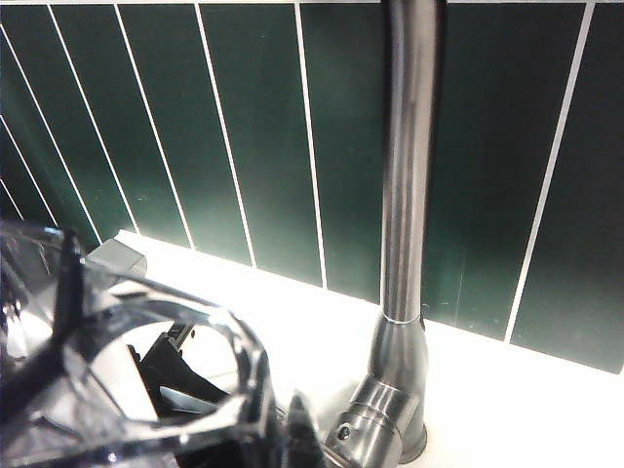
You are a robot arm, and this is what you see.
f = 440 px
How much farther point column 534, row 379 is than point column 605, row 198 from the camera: 8cm.
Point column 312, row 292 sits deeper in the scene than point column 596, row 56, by 20cm.
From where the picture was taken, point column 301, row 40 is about 28cm away.
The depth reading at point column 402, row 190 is 20cm.
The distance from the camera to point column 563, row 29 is 21cm.
